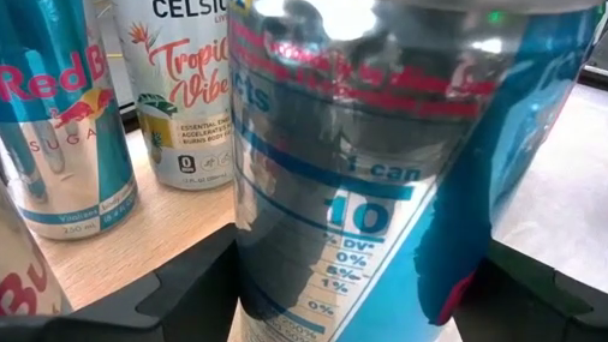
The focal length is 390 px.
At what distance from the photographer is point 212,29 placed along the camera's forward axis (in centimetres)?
16.0

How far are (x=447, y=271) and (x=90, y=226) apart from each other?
16.2 cm

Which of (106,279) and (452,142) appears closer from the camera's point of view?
(452,142)

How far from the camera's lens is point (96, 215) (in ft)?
0.576

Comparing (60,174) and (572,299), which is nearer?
(572,299)

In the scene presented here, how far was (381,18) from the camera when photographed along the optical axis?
0.048 metres

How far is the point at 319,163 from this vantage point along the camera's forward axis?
0.060 metres

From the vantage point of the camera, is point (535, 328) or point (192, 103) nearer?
point (535, 328)

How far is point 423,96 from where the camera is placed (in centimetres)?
5.2

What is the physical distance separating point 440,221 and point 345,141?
0.88 inches

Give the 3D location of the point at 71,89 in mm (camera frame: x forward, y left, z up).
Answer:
(144, 88, 31)

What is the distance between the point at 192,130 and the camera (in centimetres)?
18.4

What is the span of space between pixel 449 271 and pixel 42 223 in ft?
0.568

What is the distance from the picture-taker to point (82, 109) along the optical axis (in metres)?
0.151

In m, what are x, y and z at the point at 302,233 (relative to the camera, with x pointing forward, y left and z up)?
(0.069, 0.000, -0.011)

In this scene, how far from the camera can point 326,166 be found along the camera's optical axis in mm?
60

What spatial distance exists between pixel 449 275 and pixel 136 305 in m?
0.056

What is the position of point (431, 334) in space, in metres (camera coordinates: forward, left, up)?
(0.085, -0.028, -0.036)

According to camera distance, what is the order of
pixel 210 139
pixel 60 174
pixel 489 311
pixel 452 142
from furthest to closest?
pixel 210 139 → pixel 60 174 → pixel 489 311 → pixel 452 142

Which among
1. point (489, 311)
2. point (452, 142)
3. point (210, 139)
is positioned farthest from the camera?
point (210, 139)

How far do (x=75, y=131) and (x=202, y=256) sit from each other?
10.4 centimetres

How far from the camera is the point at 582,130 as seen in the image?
376mm

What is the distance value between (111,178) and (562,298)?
0.172 m
